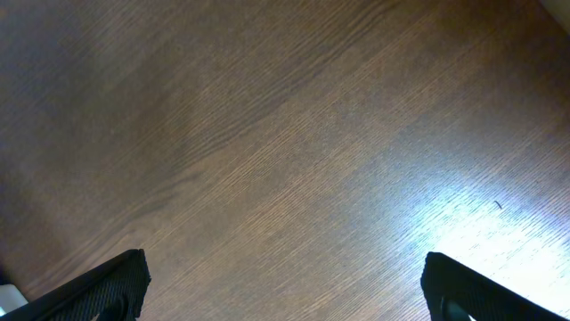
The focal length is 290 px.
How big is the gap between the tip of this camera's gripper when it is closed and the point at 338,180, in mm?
214

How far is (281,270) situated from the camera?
30.6 centimetres

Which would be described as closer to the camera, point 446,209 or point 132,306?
point 132,306

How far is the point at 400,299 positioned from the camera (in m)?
0.299

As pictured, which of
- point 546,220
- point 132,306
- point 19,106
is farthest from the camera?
point 19,106

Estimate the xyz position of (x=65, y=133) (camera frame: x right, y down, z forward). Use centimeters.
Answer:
(-23.9, -2.9, 31.6)

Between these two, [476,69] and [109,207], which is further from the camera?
[109,207]

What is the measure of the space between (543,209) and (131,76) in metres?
0.449

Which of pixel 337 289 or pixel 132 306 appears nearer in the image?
pixel 132 306

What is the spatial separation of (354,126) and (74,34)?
12.58 inches

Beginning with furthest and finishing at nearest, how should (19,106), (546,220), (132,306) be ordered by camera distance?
1. (19,106)
2. (546,220)
3. (132,306)

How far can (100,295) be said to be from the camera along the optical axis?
2.82 inches

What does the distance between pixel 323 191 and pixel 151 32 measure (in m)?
0.249

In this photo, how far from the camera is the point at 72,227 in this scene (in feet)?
1.043

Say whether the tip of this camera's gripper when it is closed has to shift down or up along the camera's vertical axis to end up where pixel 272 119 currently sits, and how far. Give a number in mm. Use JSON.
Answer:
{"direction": "up", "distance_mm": 76}

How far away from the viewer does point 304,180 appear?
0.991 feet

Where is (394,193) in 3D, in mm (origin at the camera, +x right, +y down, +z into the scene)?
(115, 36, 297)

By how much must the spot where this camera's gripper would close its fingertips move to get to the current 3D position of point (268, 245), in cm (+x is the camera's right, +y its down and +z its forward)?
(-1.5, 5.6, 21.1)

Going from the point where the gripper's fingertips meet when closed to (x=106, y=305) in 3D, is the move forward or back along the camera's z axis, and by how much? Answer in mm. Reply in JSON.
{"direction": "back", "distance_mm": 20}

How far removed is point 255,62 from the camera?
30.2 centimetres

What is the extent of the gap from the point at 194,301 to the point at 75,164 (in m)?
0.200

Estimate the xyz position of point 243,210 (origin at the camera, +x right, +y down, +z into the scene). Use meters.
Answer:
(-0.041, 0.054, 0.306)

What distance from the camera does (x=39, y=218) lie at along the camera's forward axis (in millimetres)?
320

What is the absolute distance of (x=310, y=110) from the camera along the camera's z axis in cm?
30.0

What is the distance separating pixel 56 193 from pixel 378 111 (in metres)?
0.361

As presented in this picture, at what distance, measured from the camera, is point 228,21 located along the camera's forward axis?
303mm

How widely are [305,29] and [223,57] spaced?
9.1 cm
